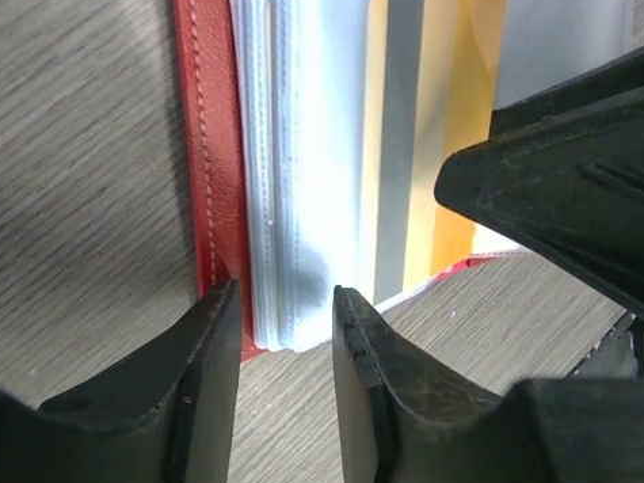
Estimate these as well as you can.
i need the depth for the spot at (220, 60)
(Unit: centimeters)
12.6
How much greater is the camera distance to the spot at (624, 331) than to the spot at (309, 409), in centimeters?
13.0
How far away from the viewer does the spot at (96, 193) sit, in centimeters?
12.5
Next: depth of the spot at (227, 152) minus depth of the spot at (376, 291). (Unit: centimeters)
-3.6
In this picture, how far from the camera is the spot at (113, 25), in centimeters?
11.3
